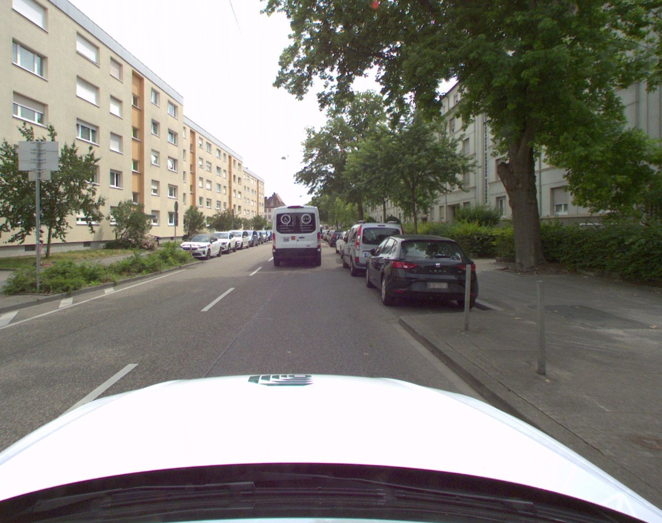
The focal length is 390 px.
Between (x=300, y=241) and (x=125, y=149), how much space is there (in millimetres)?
21437

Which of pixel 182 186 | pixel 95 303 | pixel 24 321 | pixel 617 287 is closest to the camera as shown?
pixel 24 321

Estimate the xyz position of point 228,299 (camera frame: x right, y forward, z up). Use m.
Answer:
(-2.28, 8.19, -0.80)

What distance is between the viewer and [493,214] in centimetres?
2778

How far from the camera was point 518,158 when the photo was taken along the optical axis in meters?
12.6

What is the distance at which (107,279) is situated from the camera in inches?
439

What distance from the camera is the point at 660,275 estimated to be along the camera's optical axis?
971 cm

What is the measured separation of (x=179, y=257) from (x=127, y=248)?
10643mm

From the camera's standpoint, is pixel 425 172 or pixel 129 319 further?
pixel 425 172

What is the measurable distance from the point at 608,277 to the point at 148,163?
3236cm

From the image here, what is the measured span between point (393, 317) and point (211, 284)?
5.81 meters

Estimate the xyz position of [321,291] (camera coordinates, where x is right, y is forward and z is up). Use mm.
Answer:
(-324, 9415, -681)

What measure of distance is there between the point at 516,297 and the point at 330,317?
166 inches

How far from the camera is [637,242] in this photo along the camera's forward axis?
950 cm

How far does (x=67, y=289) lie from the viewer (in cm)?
932

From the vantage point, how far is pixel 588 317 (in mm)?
6871

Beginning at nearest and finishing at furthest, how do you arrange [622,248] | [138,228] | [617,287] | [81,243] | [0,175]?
[617,287] < [622,248] < [0,175] < [81,243] < [138,228]

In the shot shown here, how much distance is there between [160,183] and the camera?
34254mm

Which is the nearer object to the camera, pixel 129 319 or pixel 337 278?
pixel 129 319

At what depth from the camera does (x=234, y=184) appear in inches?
2753

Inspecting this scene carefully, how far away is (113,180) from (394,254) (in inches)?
1058

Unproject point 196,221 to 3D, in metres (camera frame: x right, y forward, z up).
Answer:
(-16.15, 43.55, 4.59)

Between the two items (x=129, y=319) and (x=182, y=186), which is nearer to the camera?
(x=129, y=319)
